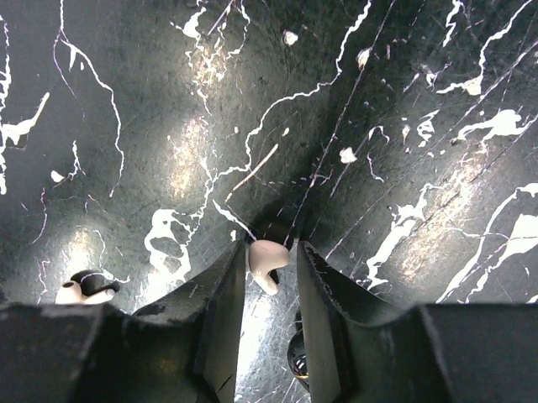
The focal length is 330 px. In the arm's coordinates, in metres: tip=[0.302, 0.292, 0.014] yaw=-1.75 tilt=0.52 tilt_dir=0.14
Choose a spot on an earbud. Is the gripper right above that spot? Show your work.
Earbud: pixel (267, 255)
Spot straight below the gripper: (268, 247)
Error right in the picture: about 0.001 m
Error up in the picture: about -0.001 m
Picture right, in the arm's axes = (cos(yaw), sin(yaw)) = (cos(-1.75), sin(-1.75)) = (-0.178, -0.984)
Picture up, in the arm's axes = (-sin(yaw), cos(yaw)) = (0.984, -0.178)
Move = error right * picture right + error up * picture up = 0.001 * (-0.178, -0.984) + (-0.001) * (0.984, -0.178) = (-0.001, -0.001) m
New position = tip + move = (0.302, 0.292) + (-0.001, -0.001) = (0.301, 0.291) m
Length of the move = sqrt((-0.001)^2 + (-0.001)^2) = 0.001 m
Lined up (within 0.02 m)? 0.001 < 0.02, so yes
